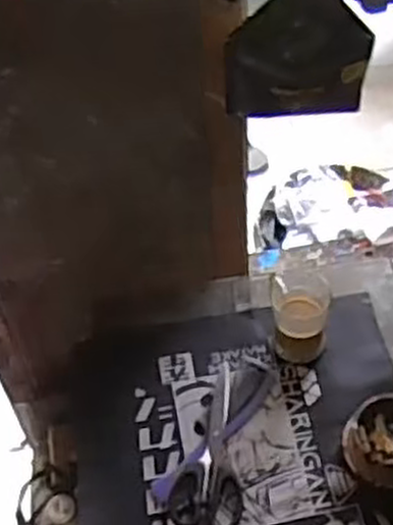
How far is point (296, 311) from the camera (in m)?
0.905
